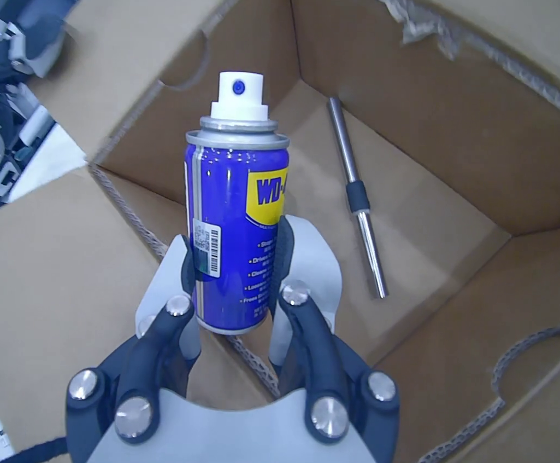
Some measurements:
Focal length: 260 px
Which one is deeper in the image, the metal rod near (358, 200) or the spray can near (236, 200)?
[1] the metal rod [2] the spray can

1

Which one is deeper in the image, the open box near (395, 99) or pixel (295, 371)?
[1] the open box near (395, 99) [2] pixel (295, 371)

1

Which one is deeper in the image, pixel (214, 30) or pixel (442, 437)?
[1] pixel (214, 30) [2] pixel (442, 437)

1

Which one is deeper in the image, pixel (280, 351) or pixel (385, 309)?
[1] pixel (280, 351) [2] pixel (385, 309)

2

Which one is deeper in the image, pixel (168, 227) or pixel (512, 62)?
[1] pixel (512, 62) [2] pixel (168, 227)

2

